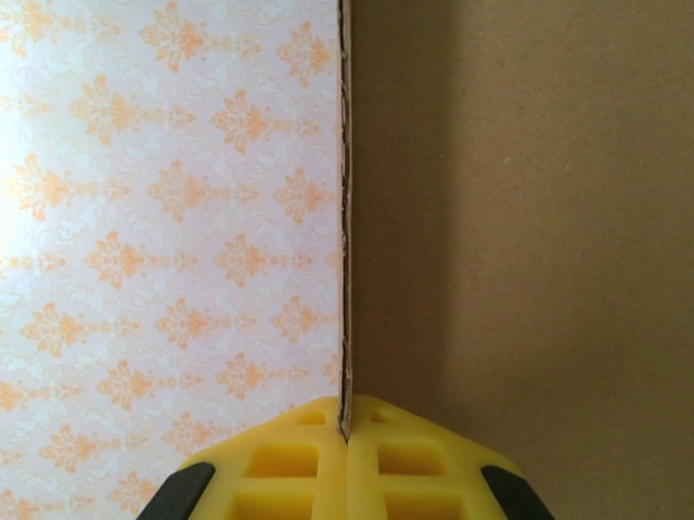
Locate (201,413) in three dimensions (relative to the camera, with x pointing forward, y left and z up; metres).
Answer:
(0.498, 0.165, -0.179)

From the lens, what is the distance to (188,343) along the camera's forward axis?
0.47m

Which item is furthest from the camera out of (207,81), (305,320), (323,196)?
(305,320)

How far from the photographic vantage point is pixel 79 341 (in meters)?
0.44

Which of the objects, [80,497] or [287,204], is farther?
[80,497]

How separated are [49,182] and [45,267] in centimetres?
8.3

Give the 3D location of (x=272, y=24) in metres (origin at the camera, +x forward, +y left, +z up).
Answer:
(0.409, 0.067, 0.229)

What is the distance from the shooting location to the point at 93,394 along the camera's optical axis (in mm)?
460

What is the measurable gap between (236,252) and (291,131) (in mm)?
140

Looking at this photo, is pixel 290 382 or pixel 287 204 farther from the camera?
pixel 290 382

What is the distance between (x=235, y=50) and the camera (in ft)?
1.33

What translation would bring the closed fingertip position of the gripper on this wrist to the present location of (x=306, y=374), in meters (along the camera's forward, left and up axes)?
(0.426, 0.044, -0.103)

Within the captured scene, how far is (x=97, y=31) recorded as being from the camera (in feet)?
1.23

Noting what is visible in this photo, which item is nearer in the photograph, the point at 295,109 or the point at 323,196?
the point at 295,109

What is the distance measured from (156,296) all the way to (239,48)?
264 mm

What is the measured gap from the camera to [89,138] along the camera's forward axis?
0.40 metres

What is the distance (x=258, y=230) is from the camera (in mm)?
458

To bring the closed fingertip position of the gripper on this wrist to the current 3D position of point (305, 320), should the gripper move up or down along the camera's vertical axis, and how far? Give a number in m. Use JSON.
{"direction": "down", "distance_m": 0.035}

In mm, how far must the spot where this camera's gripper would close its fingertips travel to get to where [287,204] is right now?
382

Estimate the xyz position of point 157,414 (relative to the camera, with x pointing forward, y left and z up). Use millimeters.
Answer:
(485, 211, -176)

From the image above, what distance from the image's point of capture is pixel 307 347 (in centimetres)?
50.9

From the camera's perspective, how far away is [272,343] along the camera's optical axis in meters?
0.50

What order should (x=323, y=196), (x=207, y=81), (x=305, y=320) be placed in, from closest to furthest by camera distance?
1. (x=207, y=81)
2. (x=323, y=196)
3. (x=305, y=320)

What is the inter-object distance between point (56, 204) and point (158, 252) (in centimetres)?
10.1

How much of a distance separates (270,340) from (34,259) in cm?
25.1

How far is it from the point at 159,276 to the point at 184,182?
0.10 metres
